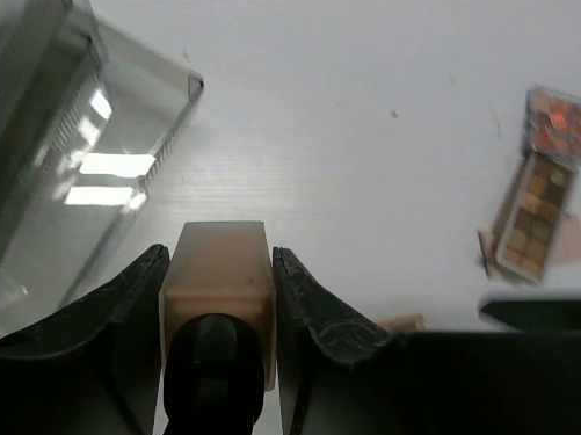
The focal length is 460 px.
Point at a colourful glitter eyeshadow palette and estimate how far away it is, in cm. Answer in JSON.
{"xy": [537, 214], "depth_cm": 43.5}
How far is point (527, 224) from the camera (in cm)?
43.2
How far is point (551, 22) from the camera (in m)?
0.47
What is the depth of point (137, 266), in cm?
12.2
